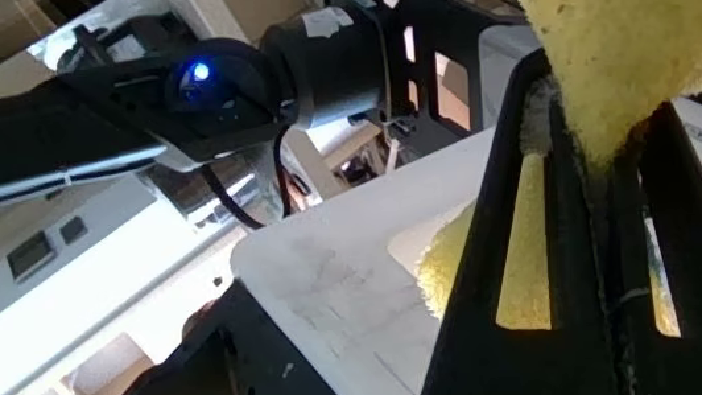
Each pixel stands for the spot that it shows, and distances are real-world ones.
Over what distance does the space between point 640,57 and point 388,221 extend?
279 mm

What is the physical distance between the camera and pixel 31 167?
0.59 m

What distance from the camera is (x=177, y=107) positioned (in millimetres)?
621

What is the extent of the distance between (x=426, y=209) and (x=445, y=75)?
0.27 m

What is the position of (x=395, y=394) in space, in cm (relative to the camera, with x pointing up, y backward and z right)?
(-6.5, -29.5, 1.6)

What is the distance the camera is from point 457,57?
60.5 centimetres

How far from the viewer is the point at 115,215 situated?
369.3 cm

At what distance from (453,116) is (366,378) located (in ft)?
1.20

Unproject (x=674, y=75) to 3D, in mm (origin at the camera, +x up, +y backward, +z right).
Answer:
(15, -102, 41)

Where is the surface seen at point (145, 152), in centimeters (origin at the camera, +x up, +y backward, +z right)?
(3.2, -59.4, -13.3)

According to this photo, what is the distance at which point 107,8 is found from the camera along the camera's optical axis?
1552 millimetres

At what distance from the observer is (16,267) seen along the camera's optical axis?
365.8 cm

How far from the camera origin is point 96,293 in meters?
3.65

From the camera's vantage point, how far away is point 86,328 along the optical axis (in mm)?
3684

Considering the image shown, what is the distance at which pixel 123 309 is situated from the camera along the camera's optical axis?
3718 millimetres
